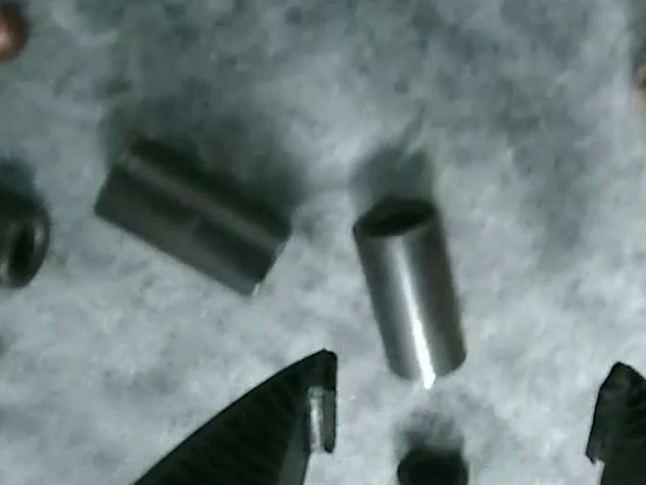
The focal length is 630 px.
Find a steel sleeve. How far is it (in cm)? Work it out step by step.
Position in the image: (410, 283)
Endpoints: (390, 198), (435, 379)
Apparent size = sqrt((435 - 390)**2 + (379 - 198)**2) = 187 px
True size ~ 3.8 cm
Depth = focal length * true size / apparent size = 630 * 3.8 / 187 = 12.8 cm
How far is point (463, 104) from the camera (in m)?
0.123
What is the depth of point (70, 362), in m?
0.149
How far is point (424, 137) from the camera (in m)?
0.126
